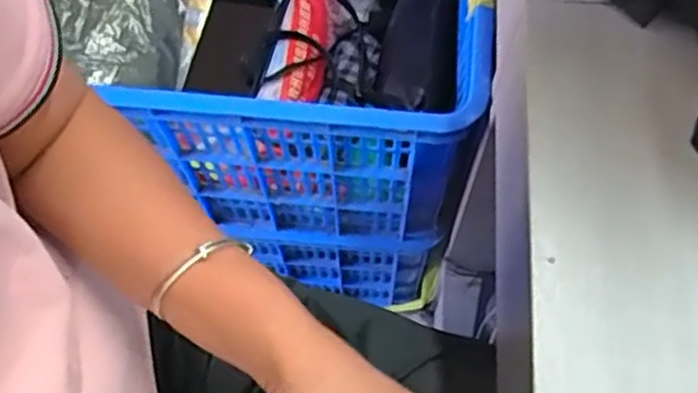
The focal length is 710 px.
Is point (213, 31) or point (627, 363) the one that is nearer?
point (627, 363)

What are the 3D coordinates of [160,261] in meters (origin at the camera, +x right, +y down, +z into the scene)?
(-0.107, 0.038, 0.410)

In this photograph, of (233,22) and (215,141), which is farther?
(233,22)

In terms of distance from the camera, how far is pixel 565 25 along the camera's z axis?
1.640 ft

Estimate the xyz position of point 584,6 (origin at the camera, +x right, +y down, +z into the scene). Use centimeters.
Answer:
(16.7, -13.3, 49.9)

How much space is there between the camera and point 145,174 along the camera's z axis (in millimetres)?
411

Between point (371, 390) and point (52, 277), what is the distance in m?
0.161

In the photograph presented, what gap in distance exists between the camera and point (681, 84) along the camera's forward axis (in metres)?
0.468

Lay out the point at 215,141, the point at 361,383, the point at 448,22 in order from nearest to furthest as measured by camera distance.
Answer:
the point at 361,383
the point at 215,141
the point at 448,22

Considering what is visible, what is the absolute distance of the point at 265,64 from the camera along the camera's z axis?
851mm

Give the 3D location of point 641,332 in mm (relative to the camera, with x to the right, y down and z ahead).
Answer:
(173, 80, 403)

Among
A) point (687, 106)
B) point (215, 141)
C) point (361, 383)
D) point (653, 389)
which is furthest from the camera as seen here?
point (215, 141)

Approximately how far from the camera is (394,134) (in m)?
0.643

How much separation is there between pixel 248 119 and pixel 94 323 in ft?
0.884

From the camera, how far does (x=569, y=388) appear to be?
39.5 cm

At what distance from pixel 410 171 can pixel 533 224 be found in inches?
11.49

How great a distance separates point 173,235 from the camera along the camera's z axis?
0.409 metres

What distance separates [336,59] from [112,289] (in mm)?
519

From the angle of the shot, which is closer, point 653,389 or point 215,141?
point 653,389

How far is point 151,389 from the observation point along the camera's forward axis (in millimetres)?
456

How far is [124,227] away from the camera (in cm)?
40.9

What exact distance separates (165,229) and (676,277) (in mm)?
302

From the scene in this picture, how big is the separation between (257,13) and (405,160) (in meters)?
0.290
